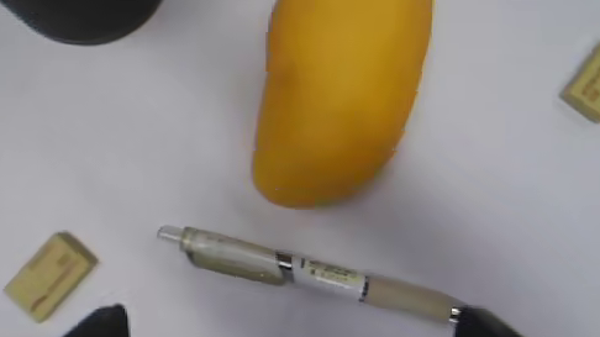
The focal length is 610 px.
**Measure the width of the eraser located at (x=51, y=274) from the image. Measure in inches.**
0.9 in.

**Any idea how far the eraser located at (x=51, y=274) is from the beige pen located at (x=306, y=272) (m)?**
0.107 m.

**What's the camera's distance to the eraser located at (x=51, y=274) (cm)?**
25.3 cm.

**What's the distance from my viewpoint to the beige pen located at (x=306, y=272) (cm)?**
26.0 cm.

